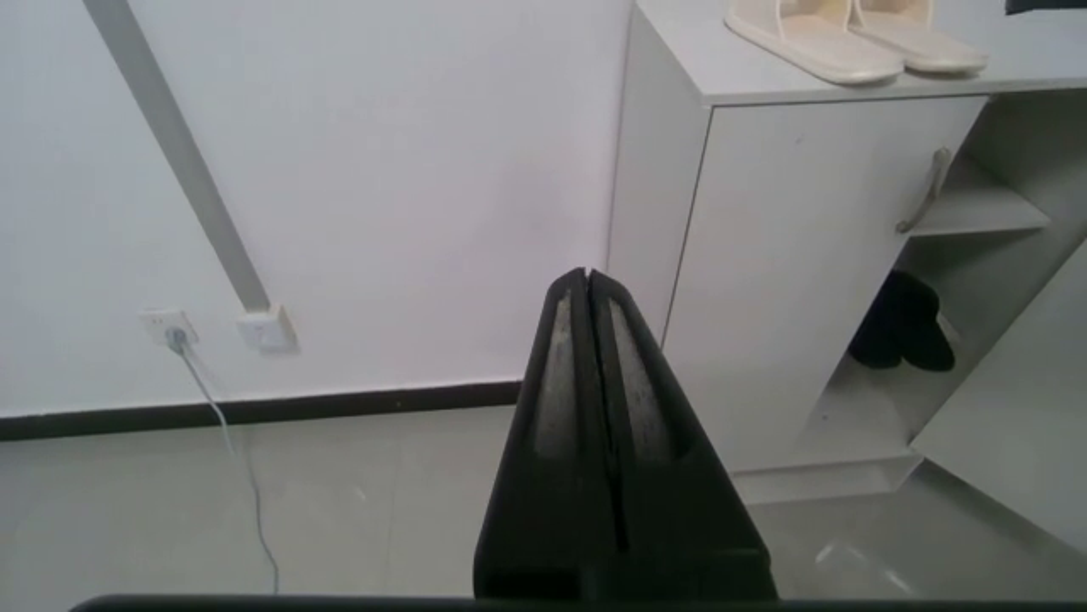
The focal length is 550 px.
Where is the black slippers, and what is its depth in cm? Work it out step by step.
Pixel: (899, 323)
Endpoints: (895, 365), (936, 294)
Span in the image = √((936 - 895)² + (365 - 294)²) = 82 px
Physical span ≈ 13.2 cm
Depth = focal length · physical span / span in the image = 550 · 13.2 / 82 = 88.5 cm
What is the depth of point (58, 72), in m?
0.67
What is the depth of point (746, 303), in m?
0.66
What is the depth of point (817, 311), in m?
0.69
